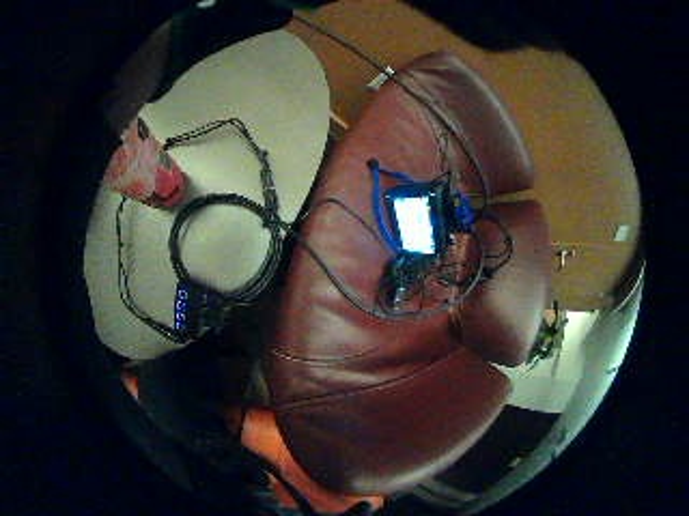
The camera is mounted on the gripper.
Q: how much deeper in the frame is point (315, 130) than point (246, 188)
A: 0.04 m
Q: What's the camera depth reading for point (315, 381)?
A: 0.18 m
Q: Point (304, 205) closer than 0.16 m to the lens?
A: no
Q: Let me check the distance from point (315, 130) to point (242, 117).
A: 0.13 m
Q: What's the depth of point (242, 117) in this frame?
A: 0.19 m
